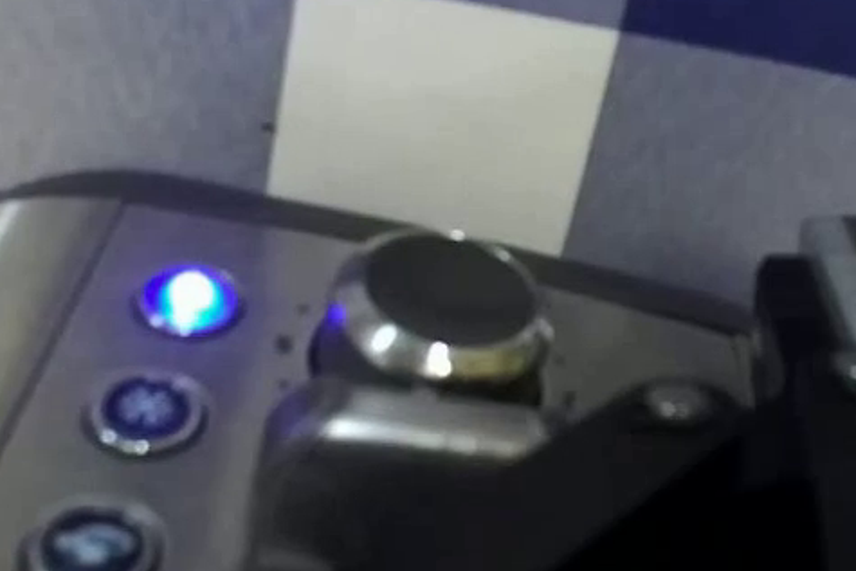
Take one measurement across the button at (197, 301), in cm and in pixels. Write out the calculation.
Real span ≈ 1.0 cm
Endpoints: (139, 301), (238, 301)
Apparent span = 238 − 139 = 99 px
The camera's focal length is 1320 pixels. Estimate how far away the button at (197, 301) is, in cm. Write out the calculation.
Depth = focal length × real span ÷ apparent span = 1320 × 1.0 ÷ 99 = 13.3 cm
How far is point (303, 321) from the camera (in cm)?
14.5
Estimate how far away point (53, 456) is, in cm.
12.3
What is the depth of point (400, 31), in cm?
18.8
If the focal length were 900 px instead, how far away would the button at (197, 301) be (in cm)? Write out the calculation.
Depth = focal length × real span ÷ apparent span = 900 × 1.0 ÷ 99 = 9.1 cm
